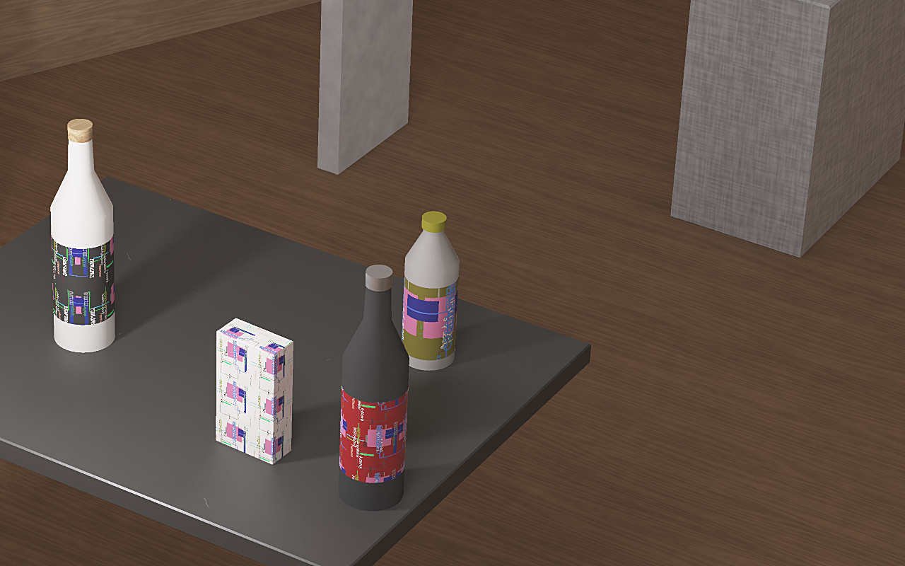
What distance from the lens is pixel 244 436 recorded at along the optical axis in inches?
141.58

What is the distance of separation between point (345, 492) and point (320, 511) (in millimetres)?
36

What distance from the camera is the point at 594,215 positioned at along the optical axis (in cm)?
566.3

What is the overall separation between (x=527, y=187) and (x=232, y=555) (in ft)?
4.231

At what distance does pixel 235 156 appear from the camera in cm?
579.7

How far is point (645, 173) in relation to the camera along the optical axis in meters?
5.808

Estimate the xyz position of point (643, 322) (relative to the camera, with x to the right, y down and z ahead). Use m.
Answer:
(0.336, 0.070, 5.345)

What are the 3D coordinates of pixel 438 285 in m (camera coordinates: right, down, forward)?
(-0.017, 0.003, 3.718)

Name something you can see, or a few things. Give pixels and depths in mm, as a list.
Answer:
- box (254,390): 3554 mm

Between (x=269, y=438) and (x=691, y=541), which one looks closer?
(x=269, y=438)

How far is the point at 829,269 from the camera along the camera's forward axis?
5.530 meters

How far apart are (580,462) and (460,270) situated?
62.5 cm

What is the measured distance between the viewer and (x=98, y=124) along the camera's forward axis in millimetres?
5878

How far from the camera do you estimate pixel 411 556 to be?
4726 millimetres

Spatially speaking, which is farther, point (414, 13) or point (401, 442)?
point (414, 13)

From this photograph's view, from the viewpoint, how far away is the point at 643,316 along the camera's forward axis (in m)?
5.363

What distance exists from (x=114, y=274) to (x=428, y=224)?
1.318 feet

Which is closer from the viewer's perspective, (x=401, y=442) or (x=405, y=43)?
(x=401, y=442)
